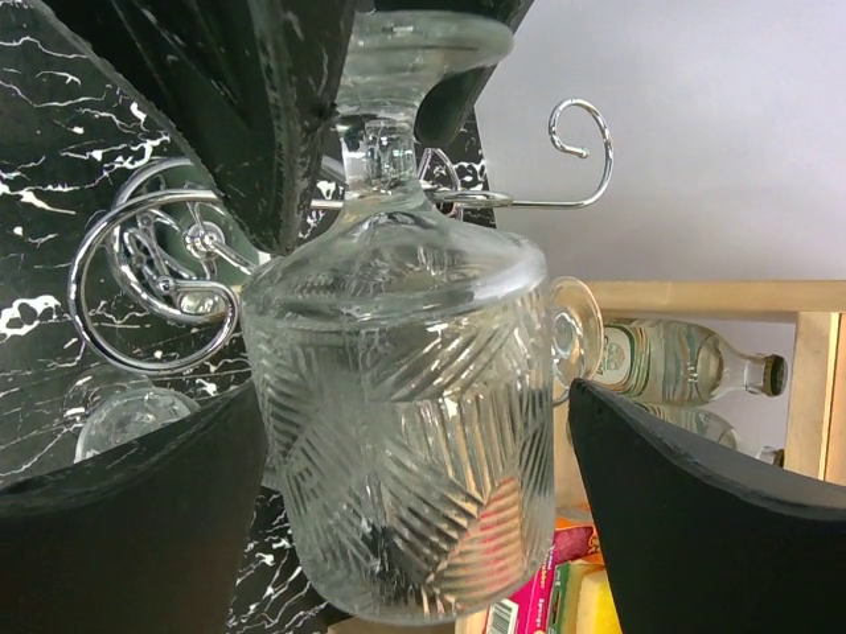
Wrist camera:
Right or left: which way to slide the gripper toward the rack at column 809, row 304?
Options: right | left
right
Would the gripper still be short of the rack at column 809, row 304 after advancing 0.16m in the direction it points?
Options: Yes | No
No
